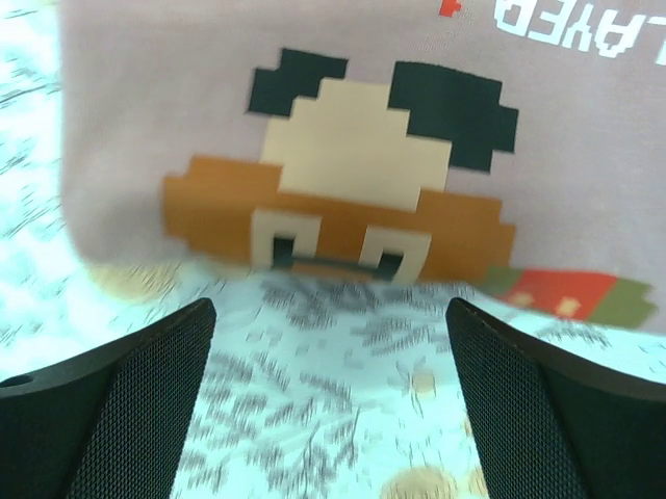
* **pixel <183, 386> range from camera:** 11.8 centimeters.
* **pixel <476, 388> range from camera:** 11.9 centimeters.
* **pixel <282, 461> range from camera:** 20.0 centimeters.
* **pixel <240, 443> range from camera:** 19.5 centimeters.
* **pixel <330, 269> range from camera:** 13.7 centimeters.
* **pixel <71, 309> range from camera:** 16.9 centimeters.
